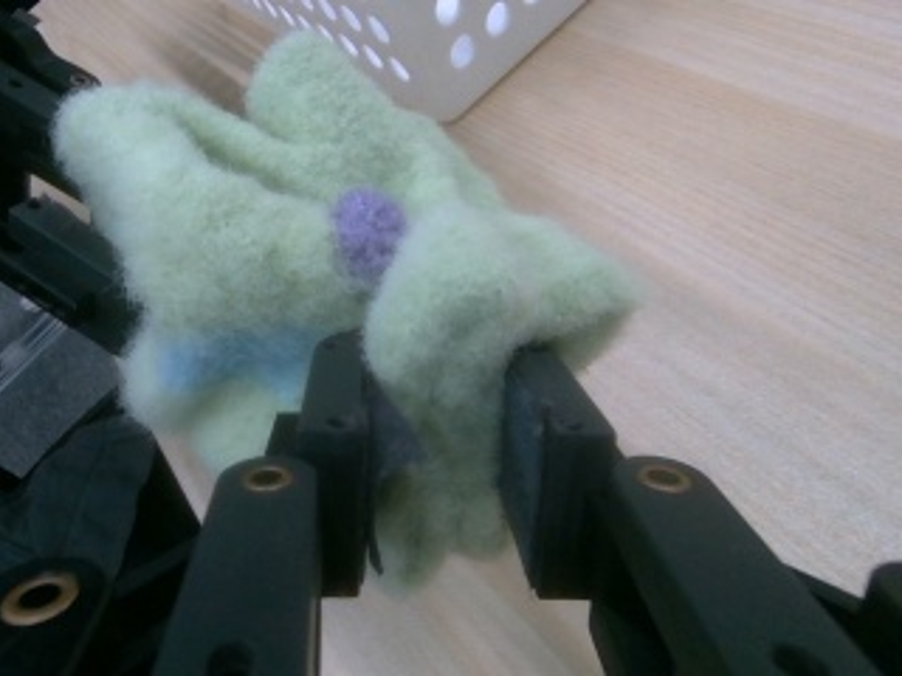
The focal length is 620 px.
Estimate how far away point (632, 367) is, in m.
0.14
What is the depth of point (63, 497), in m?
0.30
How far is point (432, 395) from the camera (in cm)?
8.5
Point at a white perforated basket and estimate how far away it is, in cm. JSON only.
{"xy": [435, 49], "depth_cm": 17.8}
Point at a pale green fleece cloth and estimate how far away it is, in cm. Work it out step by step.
Location: (212, 187)
Endpoints: (60, 115), (501, 409)
Size in the image = sqrt((501 - 60)^2 + (409 - 115)^2) = 530 px
Real size: about 8.3 cm
Distance from the camera = focal length * real size / size in the image = 620 * 8.3 / 530 = 9.7 cm
